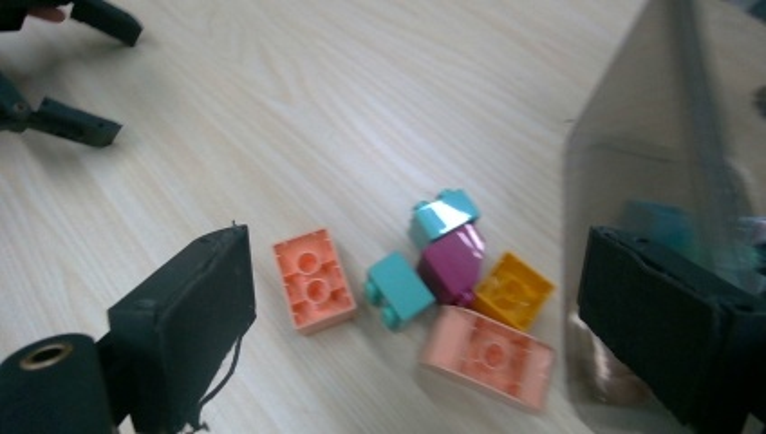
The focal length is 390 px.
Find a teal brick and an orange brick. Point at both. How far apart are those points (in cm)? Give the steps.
Teal brick: at (400, 288), depth ~ 19.3 cm
Orange brick: at (315, 279), depth ~ 20.3 cm
Difference in the image plane ~ 4.4 cm
Depth difference = 20.3 - 19.3 = 1.0 cm
Total distance = sqrt(difference in the image plane**2 + depth difference**2) = sqrt(4.4**2 + 1.0**2) = 4.5 cm
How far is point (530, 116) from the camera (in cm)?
28.4
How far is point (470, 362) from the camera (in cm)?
19.1
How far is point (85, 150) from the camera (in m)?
0.259
